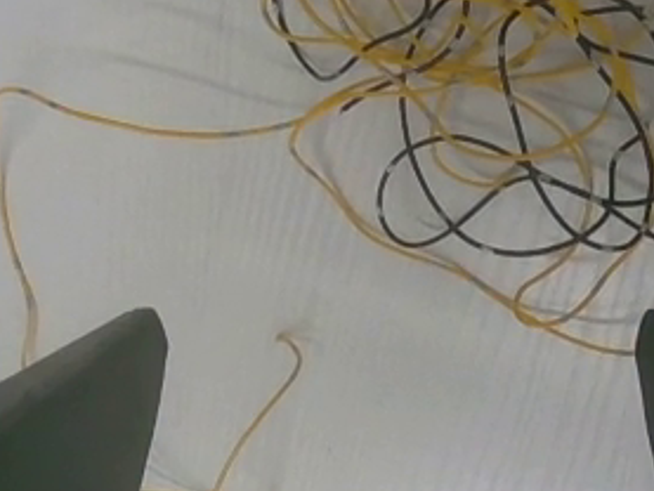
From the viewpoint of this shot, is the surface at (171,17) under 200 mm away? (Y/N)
N
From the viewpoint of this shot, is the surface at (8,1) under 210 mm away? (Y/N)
N
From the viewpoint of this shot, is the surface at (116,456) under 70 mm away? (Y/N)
N
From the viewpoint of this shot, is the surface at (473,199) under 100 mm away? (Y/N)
N
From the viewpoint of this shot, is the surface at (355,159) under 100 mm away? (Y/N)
N
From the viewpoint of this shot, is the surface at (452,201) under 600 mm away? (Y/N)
Y
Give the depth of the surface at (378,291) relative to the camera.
~281 mm
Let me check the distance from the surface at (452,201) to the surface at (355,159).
~31 mm
